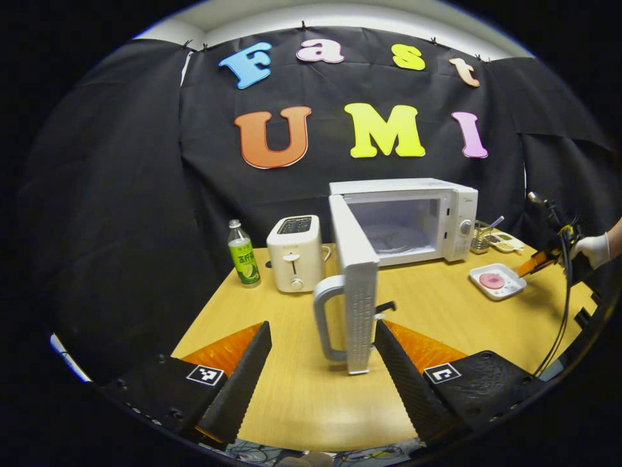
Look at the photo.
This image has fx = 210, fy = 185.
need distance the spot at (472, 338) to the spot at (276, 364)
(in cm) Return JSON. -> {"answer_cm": 35.3}
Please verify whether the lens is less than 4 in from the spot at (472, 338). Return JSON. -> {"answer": false}
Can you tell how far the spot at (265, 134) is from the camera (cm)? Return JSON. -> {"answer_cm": 70.9}
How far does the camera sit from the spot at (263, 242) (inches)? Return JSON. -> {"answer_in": 32.9}
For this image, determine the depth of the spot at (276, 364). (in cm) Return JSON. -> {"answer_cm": 27.9}
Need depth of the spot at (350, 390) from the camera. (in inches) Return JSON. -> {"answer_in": 8.4}
